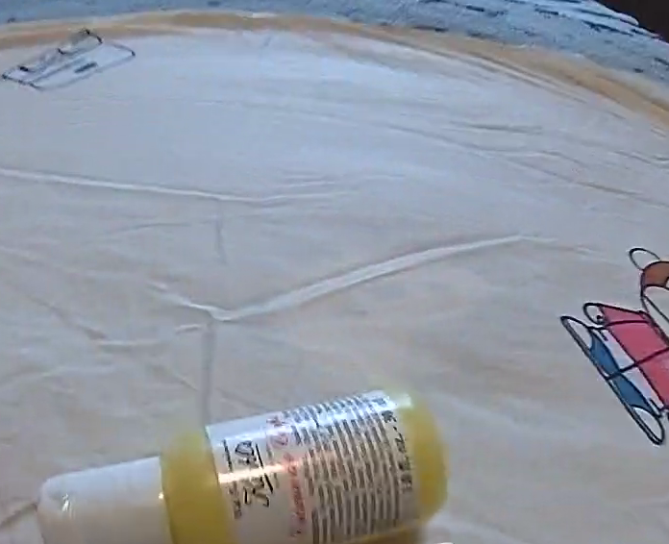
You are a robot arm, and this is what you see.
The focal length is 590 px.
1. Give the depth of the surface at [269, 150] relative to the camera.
25.1 centimetres
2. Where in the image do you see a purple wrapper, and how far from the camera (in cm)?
I can't see the purple wrapper here.
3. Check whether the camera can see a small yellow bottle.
yes
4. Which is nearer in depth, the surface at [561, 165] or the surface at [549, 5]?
the surface at [561, 165]
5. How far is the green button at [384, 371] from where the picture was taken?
I can't answer that: there isn't a green button in the photo.
